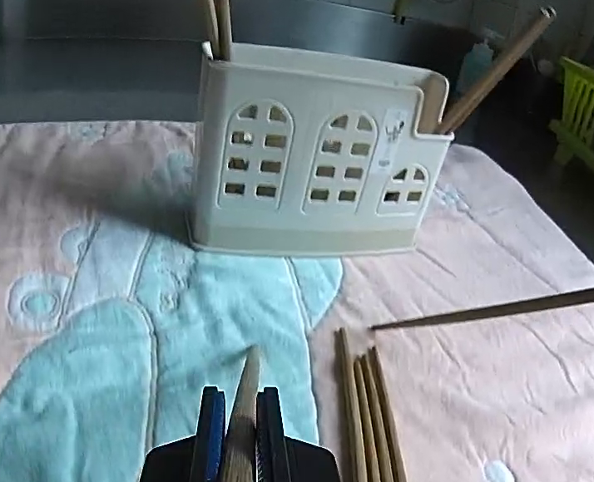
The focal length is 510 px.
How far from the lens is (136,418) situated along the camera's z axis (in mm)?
248

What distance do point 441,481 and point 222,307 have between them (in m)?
0.176

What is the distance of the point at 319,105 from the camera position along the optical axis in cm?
33.3

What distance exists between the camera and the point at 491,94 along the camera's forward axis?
1081 mm

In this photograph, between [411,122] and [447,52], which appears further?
[447,52]

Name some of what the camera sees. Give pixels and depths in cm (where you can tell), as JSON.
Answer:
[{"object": "cream utensil holder", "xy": [313, 169], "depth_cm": 36.1}, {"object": "wooden chopstick", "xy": [243, 400]}]

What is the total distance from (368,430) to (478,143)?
25.62 inches

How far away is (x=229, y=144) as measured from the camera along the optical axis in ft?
1.109

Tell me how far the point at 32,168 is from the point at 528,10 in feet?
3.579

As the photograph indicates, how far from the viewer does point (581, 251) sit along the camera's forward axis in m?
0.530

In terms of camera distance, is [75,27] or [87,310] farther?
[75,27]

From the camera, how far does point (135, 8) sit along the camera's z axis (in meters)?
0.949

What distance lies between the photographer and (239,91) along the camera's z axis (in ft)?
1.041

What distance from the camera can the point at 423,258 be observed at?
0.433 metres

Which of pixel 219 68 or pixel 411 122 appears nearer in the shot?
pixel 219 68

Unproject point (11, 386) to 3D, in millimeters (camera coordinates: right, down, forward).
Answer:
(-155, 78, 241)

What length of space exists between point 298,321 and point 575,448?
0.691 feet

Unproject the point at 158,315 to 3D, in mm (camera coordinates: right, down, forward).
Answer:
(-87, 47, 315)
